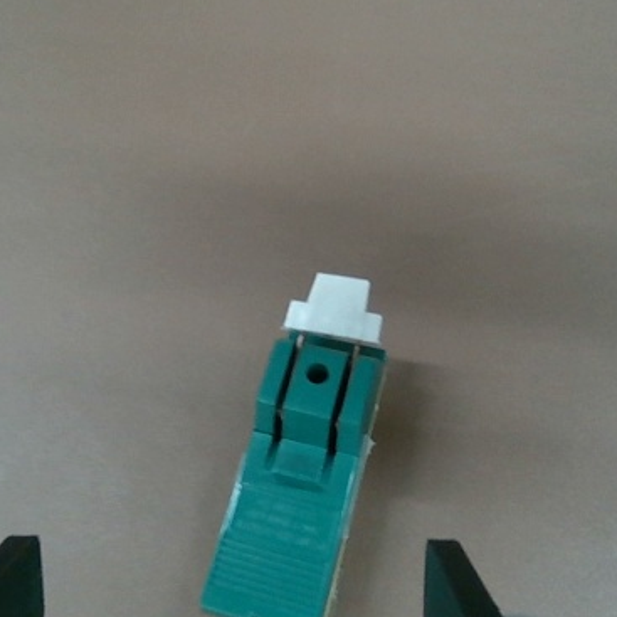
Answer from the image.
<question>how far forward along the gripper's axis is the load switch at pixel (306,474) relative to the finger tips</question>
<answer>I'd say 3.1 inches.</answer>
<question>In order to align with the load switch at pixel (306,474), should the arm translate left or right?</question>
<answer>From what I can see, right.</answer>
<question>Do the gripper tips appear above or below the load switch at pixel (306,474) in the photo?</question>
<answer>In the photo, the gripper tips are below the load switch at pixel (306,474).</answer>
